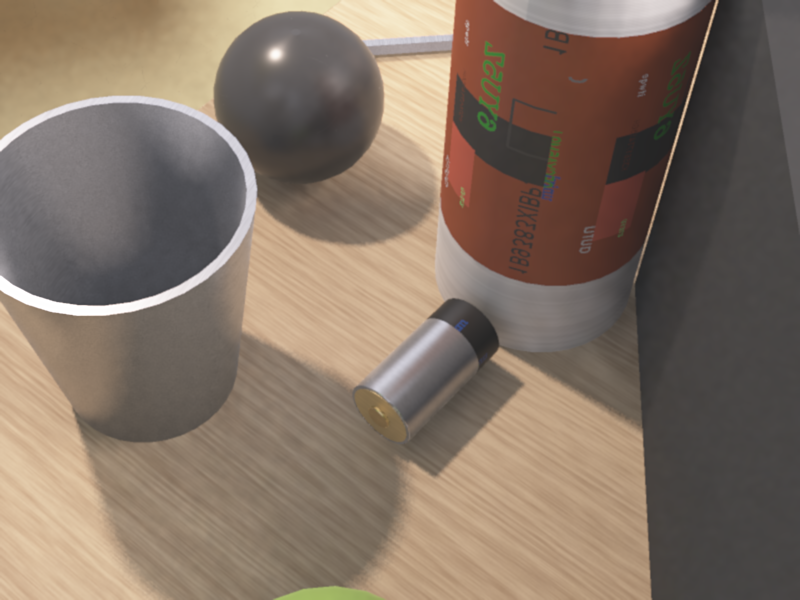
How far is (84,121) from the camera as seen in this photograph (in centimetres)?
39.3

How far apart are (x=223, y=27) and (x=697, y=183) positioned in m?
1.554

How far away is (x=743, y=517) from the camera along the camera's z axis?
0.955 ft

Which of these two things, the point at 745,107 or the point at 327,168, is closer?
the point at 745,107

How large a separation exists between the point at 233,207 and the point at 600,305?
136mm

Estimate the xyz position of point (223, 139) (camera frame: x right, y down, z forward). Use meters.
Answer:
(-0.055, -0.050, 0.383)

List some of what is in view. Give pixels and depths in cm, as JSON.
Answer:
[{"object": "ball", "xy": [300, 96], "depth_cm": 44.6}, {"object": "cup", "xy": [124, 240], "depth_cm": 43.1}]

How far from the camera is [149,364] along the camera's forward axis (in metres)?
0.372

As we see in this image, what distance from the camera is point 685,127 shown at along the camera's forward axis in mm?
395

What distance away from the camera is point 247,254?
14.74 inches

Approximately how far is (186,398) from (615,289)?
0.154m

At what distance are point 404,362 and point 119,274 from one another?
0.110 metres

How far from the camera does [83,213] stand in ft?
1.365

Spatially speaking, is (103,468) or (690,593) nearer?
(690,593)

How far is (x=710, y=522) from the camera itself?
323mm

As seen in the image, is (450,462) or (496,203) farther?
(450,462)

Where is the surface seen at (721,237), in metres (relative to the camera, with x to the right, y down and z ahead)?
(0.088, -0.017, 0.334)

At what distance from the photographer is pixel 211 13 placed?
1855 mm
